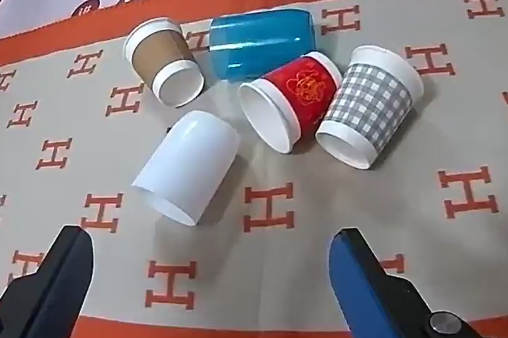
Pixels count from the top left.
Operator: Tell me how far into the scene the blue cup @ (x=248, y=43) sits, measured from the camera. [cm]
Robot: 45.5 cm.
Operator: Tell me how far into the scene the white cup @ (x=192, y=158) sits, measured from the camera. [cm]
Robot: 39.1 cm.
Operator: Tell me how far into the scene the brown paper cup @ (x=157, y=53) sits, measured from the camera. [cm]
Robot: 48.6 cm.
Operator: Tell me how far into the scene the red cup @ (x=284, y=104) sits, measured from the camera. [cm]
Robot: 37.7 cm.
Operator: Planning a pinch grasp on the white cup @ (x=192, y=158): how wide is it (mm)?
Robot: 66 mm.
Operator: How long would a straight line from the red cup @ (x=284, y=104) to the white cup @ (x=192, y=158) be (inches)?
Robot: 3.7 in.
